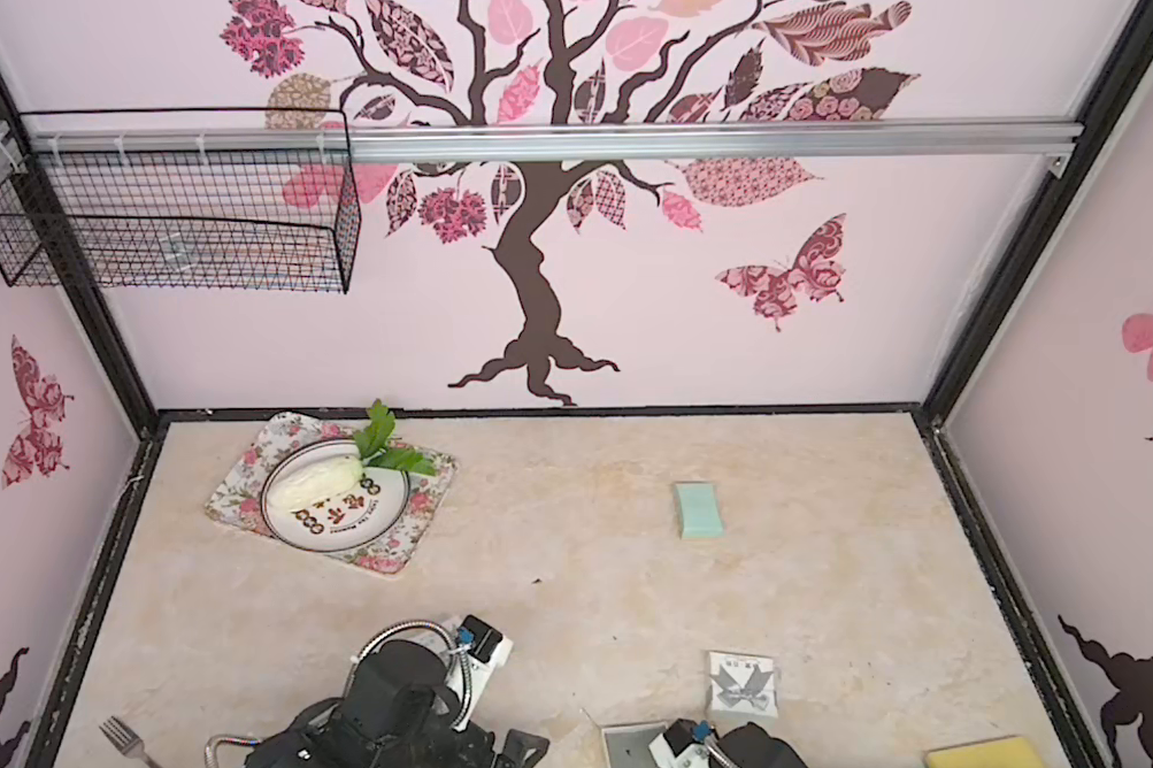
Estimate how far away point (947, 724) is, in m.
0.94
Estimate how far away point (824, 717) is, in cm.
93.2
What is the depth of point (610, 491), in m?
1.15
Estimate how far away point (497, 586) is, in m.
1.05
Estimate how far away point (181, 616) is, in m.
1.01
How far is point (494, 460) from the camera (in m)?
1.17
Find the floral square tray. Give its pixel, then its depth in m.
(305, 482), 1.082 m
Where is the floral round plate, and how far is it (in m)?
(320, 496), 1.096 m
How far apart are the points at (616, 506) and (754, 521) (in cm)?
18.4
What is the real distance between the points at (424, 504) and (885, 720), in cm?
61.4
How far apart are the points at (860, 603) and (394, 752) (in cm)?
64.1
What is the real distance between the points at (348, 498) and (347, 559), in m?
0.09
